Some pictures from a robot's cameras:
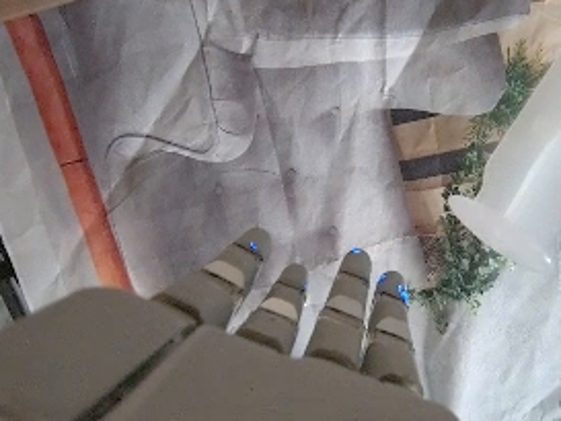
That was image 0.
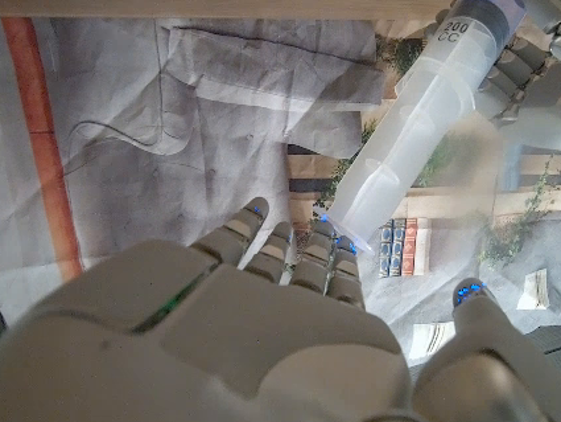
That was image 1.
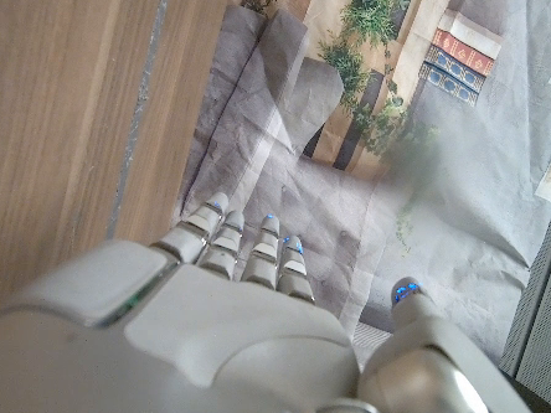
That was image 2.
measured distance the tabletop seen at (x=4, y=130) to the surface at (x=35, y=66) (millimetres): 38
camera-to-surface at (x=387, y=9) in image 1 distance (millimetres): 551
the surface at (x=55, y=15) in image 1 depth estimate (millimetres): 551
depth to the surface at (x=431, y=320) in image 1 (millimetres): 740
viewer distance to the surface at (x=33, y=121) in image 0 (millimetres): 674
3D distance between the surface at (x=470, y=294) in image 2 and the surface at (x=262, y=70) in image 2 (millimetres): 660
